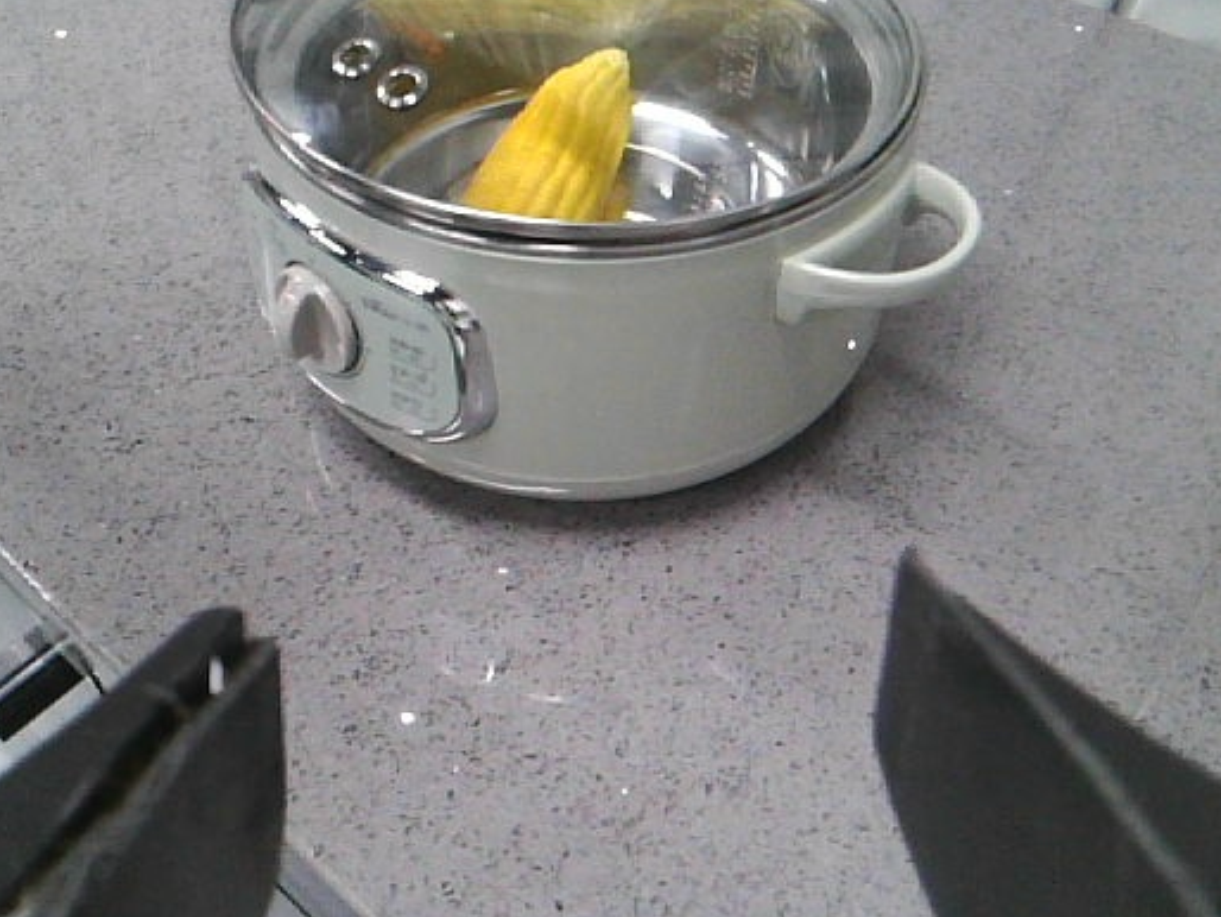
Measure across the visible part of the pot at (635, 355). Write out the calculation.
Real size ≈ 24.1 cm
Edges: (258, 281), (921, 60)
Size in the image = √((921 − 258)² + (281 − 60)²) = 699 px
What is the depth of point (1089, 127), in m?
0.610
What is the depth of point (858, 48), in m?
0.428
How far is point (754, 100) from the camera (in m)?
0.492
